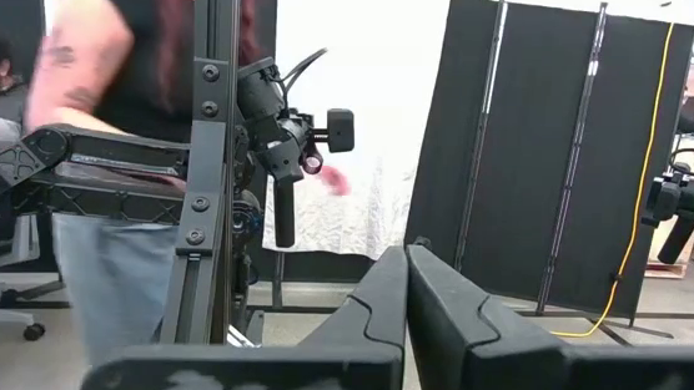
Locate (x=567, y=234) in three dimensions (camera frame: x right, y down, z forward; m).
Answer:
(1.293, 0.235, 2.308)

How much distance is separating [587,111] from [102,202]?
7.978ft

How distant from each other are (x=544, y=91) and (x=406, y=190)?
37.49 inches

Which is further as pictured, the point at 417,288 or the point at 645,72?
the point at 645,72

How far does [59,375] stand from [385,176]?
64.81 inches

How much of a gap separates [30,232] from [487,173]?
2.22 metres

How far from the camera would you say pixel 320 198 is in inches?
87.64

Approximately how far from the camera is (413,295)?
0.281 feet

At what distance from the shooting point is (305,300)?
224.6cm

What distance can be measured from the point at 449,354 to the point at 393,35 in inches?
87.57

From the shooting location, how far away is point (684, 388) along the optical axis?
3.4cm

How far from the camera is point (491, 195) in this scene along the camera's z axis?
2319mm

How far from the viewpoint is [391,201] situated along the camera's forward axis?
89.10 inches

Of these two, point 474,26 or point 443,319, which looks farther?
point 474,26

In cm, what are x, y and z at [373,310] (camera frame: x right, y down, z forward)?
(0.5, 1.9, 6.7)

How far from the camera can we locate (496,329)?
6.1 centimetres

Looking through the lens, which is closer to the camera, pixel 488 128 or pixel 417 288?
pixel 417 288

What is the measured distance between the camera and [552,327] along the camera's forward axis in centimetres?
211.5

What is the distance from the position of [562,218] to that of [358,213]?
1.19 metres

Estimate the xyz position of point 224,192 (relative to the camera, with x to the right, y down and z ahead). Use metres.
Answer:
(-0.070, -0.001, 0.233)

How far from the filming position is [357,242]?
7.537 ft
